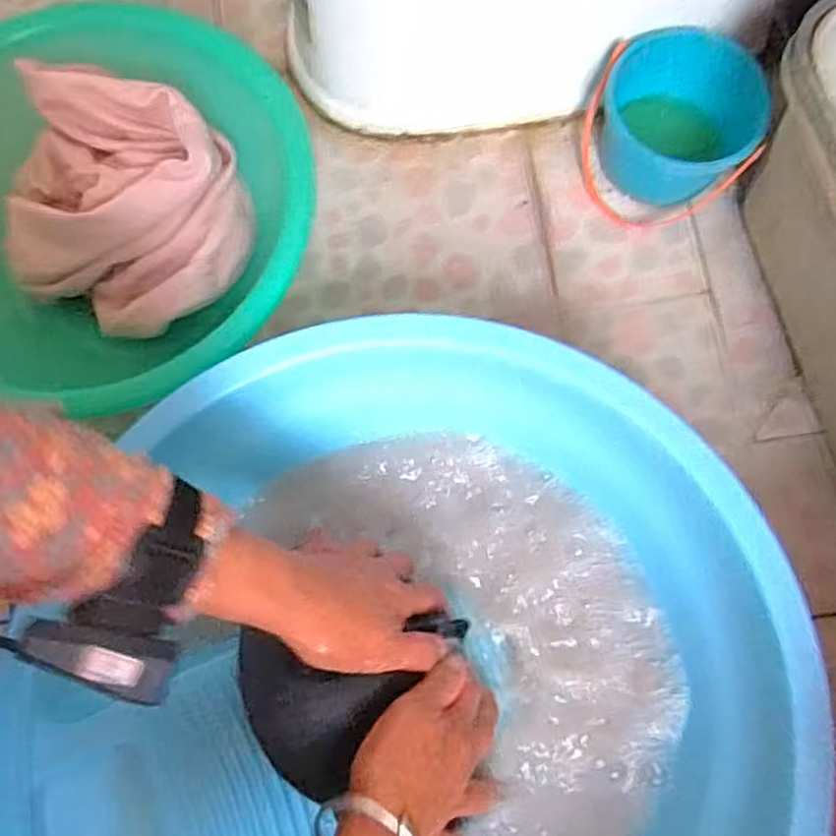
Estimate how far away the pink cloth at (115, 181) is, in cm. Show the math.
Endpoints: (129, 78), (129, 338)
Physical size ≈ 22.0 cm
Size in pixels = 338 - 78 = 260 px
Focal length ≈ 690 px
Distance from the camera = focal length × physical size / size in pixels = 690 × 22.0 / 260 = 58.4 cm
